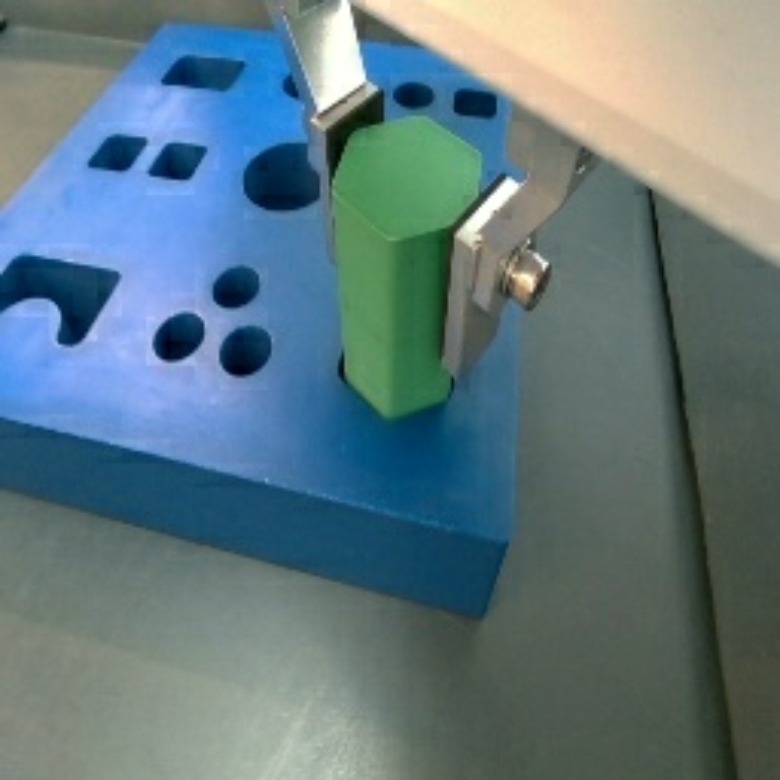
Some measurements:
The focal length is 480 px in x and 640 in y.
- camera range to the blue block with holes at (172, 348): 7.2 inches
